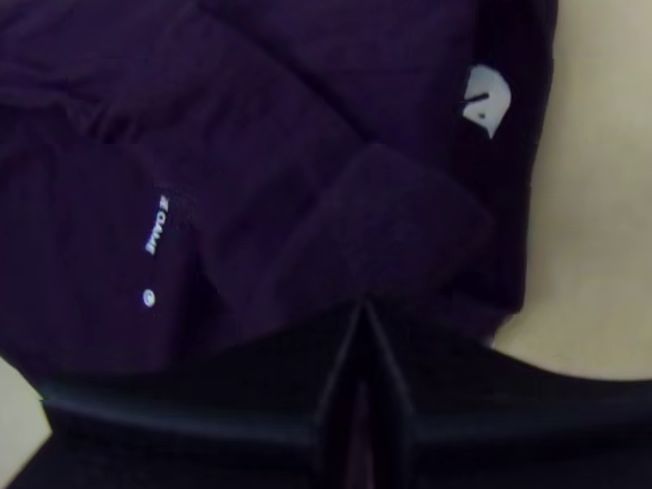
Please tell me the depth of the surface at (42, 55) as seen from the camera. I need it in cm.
roughly 27.4cm
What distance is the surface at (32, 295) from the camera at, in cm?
roughly 29.9cm
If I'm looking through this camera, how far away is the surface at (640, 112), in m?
roughly 0.175m
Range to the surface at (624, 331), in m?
roughly 0.176m
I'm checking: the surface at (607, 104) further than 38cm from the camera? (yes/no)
no
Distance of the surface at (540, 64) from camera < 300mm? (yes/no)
yes
